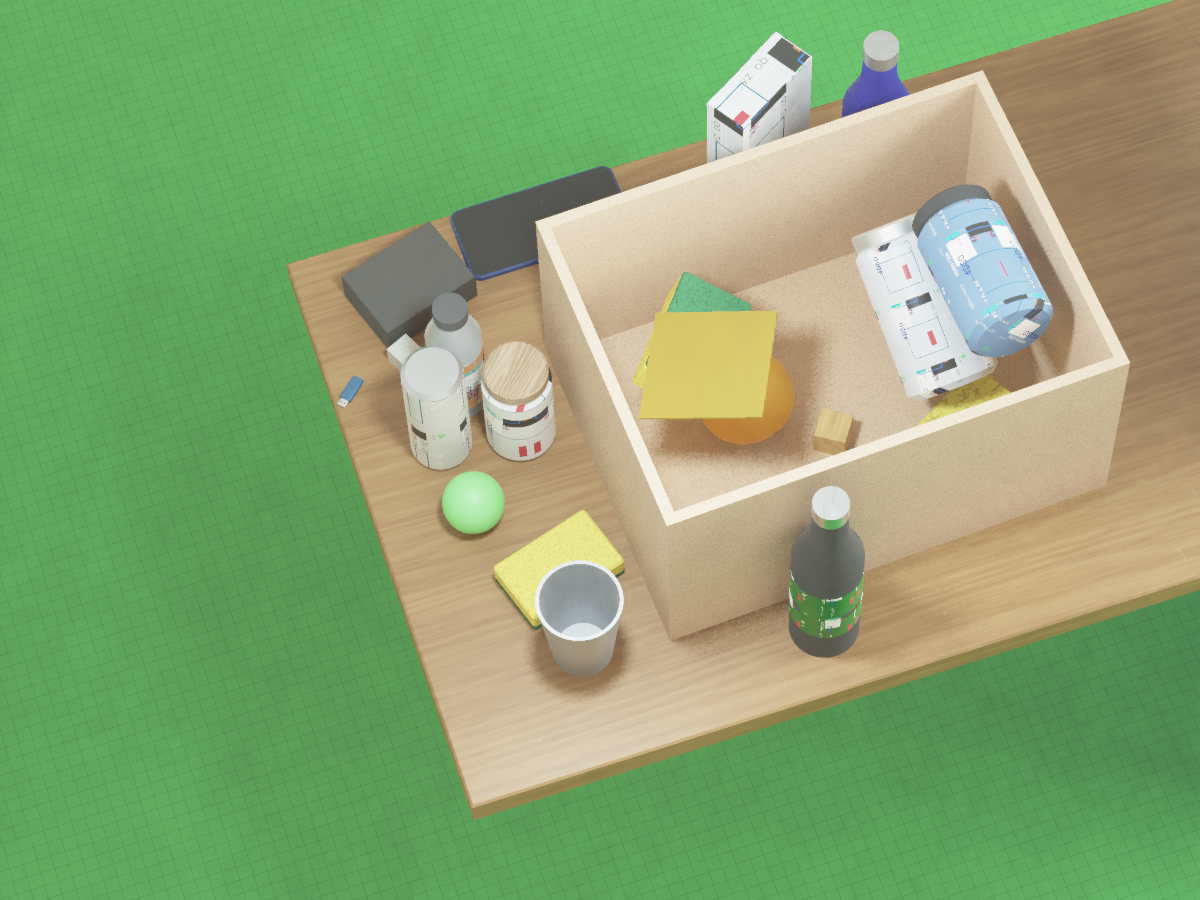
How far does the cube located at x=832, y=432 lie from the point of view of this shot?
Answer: 11.1ft
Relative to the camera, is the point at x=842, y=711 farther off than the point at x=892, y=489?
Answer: Yes
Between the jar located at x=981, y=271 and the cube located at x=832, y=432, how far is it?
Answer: 0.8ft
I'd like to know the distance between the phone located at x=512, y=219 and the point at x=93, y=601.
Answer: 3.3ft
